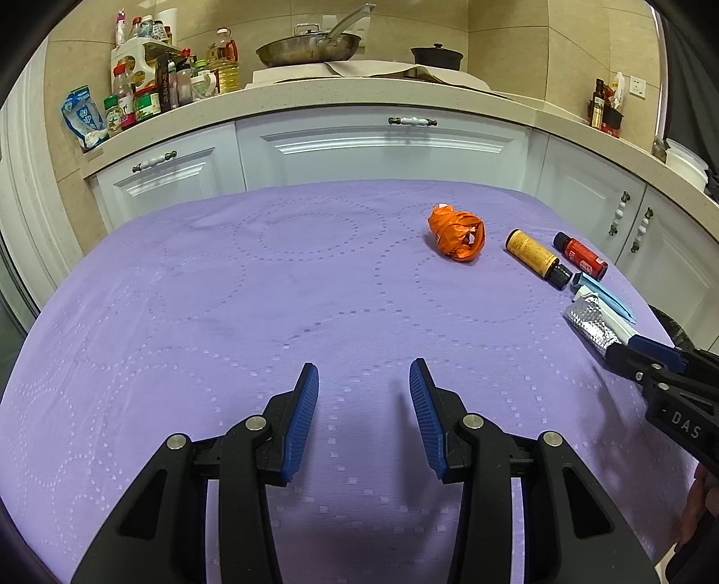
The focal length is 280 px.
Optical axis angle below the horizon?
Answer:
41 degrees
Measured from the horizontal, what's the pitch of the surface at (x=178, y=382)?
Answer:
0 degrees
